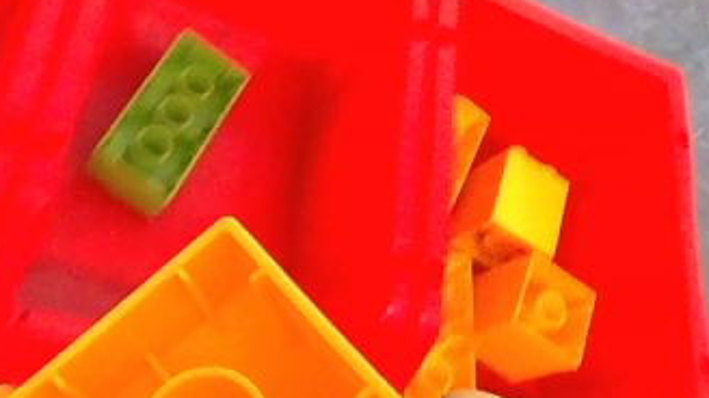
If this image were projected onto a see-through screen, is the green brick near (169, 120) on the right or left for viewers behind the screen?
Right
Viewed in portrait after a clockwise quarter-turn, does the green brick near (169, 120) lie toward the top or bottom?
Top
